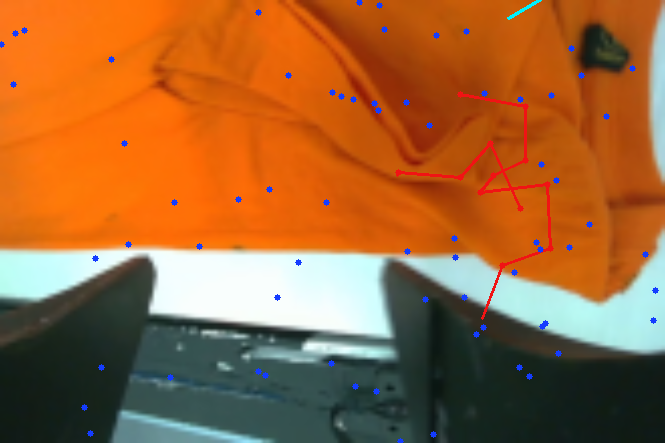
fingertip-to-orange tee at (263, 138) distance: 10.2 cm
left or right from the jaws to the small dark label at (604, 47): right
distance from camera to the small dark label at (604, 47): 16.0 cm
